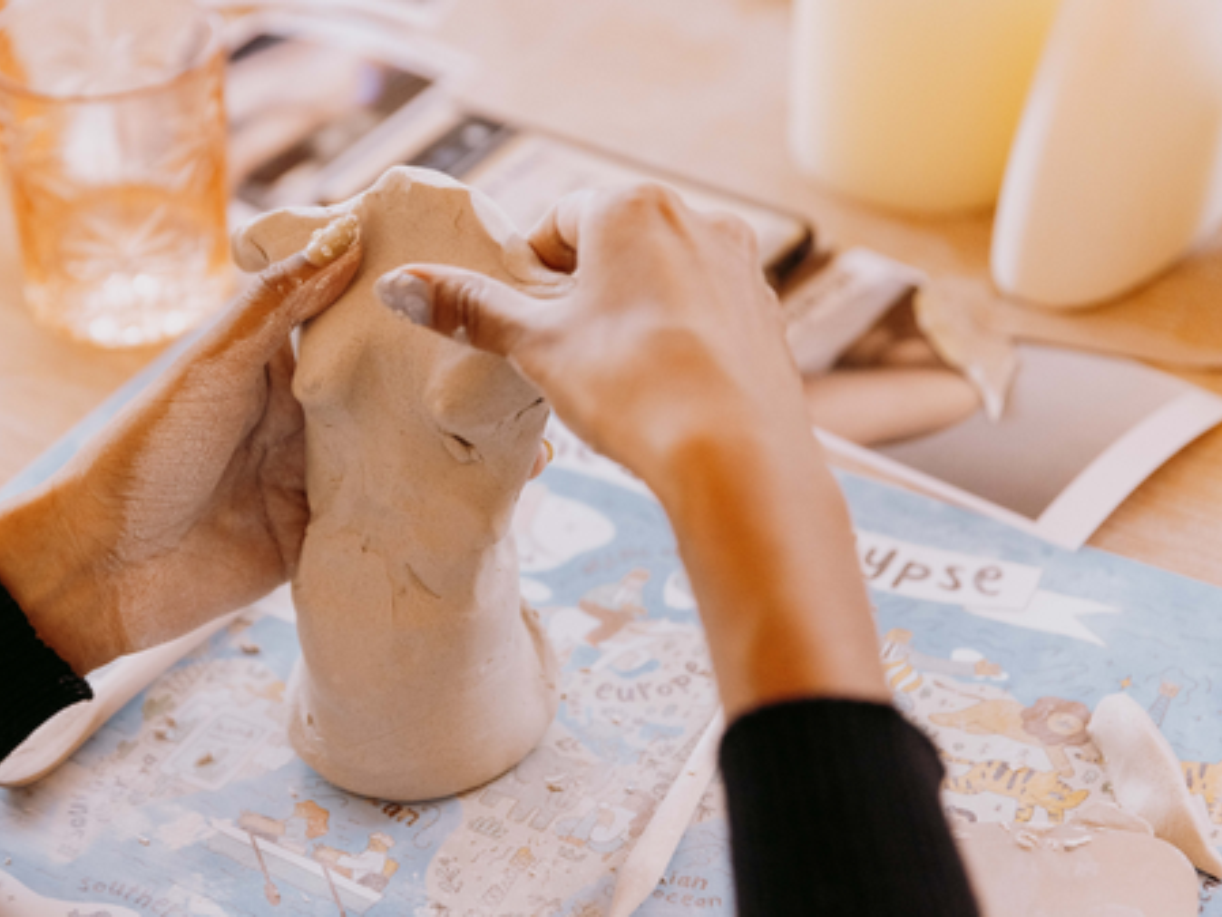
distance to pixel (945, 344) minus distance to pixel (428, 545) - 18.7cm
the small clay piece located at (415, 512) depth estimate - 49.5cm
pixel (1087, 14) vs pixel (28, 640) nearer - pixel (28, 640)
